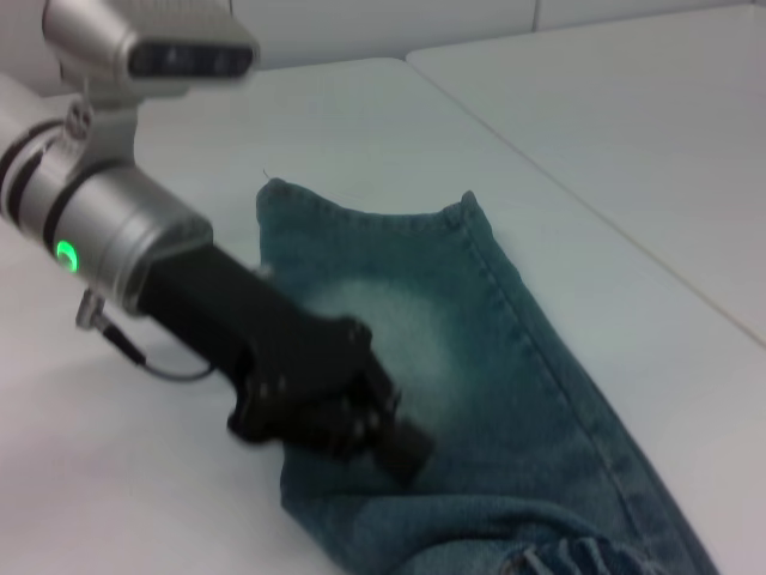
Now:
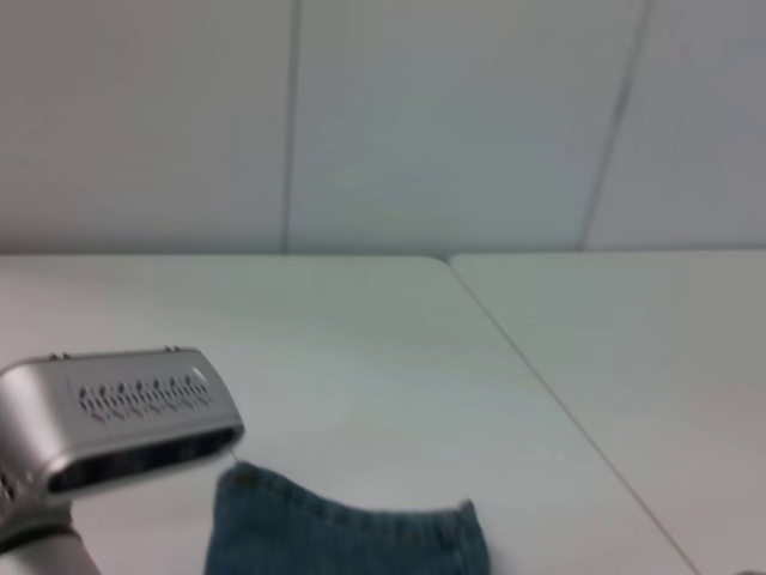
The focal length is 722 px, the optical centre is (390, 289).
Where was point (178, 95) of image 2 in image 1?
out of view
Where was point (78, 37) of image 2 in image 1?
out of view
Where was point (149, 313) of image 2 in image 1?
hidden
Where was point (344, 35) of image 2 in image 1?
out of view
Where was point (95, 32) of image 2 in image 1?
out of view
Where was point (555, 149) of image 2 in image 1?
out of view
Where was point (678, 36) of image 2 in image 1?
out of view
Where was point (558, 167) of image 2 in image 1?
out of view
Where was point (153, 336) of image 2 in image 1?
hidden
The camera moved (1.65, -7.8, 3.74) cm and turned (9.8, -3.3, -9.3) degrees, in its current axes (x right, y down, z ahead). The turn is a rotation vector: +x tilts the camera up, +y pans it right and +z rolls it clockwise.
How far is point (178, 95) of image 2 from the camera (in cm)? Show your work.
In image 1: out of view, so can't triangulate
Depth ≈ 70.6 cm
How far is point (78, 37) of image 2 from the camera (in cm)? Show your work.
In image 1: out of view, so can't triangulate
Depth ≈ 65.2 cm
